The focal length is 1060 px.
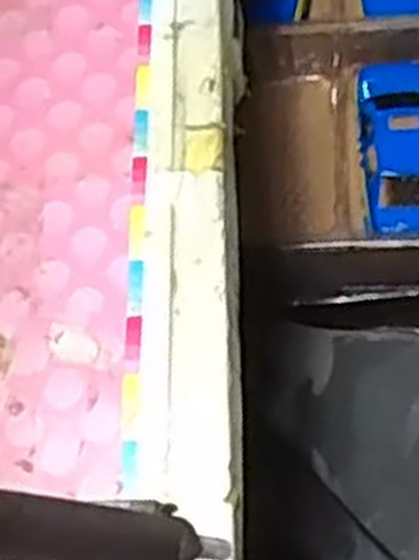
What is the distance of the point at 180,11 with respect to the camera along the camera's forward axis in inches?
15.21

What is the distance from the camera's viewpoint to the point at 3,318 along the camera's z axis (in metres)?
0.337

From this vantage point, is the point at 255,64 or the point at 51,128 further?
the point at 255,64

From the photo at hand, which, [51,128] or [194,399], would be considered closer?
[194,399]

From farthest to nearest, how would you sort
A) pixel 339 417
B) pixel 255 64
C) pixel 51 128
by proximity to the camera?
pixel 255 64 → pixel 339 417 → pixel 51 128

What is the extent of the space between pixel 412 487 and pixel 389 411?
0.124 feet

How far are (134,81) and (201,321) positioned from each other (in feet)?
0.316

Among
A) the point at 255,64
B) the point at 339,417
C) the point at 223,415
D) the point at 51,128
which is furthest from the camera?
the point at 255,64

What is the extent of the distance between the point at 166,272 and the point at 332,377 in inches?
8.47

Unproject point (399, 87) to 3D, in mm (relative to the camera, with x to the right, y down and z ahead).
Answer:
(113, -114, 614)

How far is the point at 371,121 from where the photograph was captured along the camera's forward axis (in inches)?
23.28

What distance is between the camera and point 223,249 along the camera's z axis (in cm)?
34.1

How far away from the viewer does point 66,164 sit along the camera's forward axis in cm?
36.1

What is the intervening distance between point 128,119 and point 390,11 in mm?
317

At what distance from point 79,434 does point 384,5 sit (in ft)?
1.340

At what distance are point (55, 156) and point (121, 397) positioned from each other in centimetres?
9.2

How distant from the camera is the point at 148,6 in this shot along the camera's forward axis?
38.9cm

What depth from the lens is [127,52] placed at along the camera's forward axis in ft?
1.245

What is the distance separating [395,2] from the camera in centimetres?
63.0

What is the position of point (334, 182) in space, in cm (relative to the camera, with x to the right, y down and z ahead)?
(7.1, -5.5, 59.3)

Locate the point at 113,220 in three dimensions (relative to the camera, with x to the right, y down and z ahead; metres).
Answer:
(-0.031, -0.019, 0.348)

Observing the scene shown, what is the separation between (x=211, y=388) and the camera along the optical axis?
0.319 meters

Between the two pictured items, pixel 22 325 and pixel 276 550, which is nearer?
pixel 22 325
